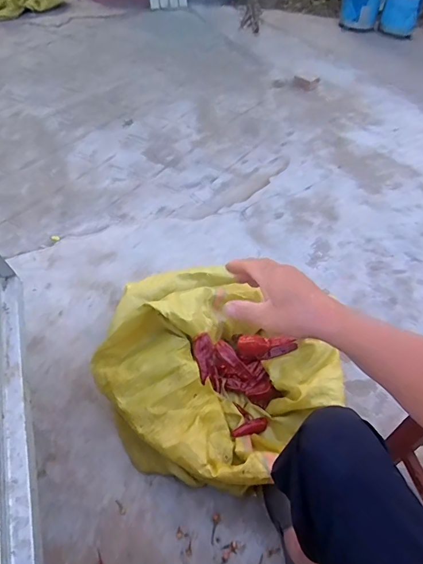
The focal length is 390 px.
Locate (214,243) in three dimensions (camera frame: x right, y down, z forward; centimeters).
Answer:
(1.3, -13.9, 146.1)

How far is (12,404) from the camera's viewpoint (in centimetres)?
68.5

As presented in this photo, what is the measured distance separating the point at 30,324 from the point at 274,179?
3.441 feet

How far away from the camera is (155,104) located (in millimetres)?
2050

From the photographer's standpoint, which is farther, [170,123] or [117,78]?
[117,78]

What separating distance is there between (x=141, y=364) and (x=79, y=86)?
1.853 m

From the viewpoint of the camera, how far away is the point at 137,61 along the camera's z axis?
2369 mm

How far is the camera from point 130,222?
5.045 ft

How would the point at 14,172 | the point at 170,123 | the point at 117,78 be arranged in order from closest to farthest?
the point at 14,172
the point at 170,123
the point at 117,78

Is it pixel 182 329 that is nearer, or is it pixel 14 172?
pixel 182 329

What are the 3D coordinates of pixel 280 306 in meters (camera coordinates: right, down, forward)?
(0.076, 0.027, 0.419)

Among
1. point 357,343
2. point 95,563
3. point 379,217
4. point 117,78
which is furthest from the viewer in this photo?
point 117,78

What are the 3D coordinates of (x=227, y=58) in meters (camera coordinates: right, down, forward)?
(0.101, -1.261, 2.307)

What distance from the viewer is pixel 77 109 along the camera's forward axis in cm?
206.6

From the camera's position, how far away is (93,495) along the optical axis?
33.72 inches

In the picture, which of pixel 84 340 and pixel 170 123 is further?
pixel 170 123

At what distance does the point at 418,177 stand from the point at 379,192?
204 millimetres

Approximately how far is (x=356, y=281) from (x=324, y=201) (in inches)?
18.71

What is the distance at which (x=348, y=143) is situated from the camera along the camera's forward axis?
1.866 metres

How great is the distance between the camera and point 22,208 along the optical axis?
1.606m

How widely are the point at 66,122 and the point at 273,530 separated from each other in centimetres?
194.5

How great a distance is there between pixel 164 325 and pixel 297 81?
182.8 centimetres

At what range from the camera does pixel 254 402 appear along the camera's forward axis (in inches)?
39.34
